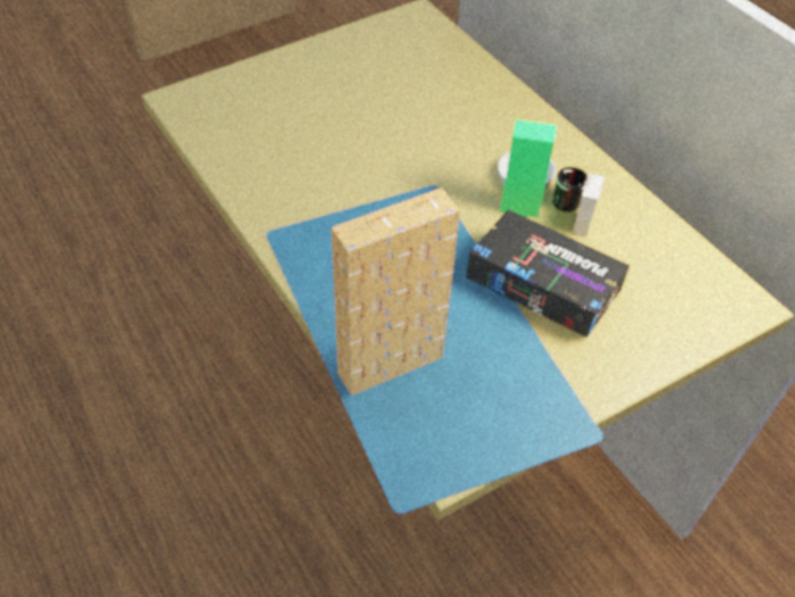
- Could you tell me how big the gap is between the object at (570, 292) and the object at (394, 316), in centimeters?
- ~11.9 cm.
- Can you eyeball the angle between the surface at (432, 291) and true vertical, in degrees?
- ~0°.
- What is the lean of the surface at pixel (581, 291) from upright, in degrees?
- ~90°.
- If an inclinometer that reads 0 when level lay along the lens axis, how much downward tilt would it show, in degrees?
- ~49°.
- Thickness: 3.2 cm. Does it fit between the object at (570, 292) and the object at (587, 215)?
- Yes.
